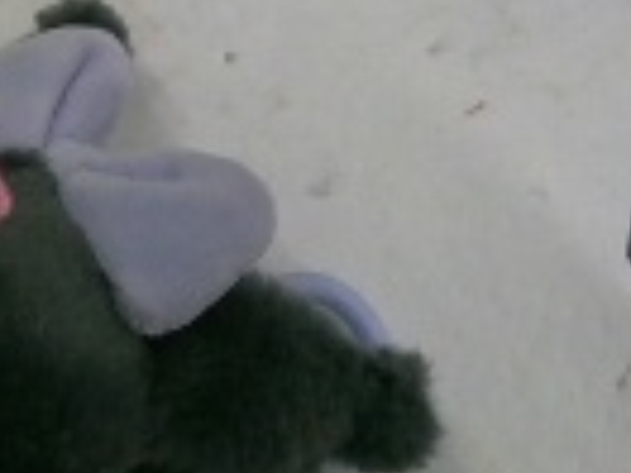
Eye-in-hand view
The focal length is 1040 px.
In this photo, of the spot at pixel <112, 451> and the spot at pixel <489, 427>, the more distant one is the spot at pixel <489, 427>.
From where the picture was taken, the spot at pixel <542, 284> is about 6.7 in away.
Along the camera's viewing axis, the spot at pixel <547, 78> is 7.5 in out.
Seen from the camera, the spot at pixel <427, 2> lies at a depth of 7.8 in.
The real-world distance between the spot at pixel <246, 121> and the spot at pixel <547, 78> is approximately 2.2 in.
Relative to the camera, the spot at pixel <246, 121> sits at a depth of 7.1 in.
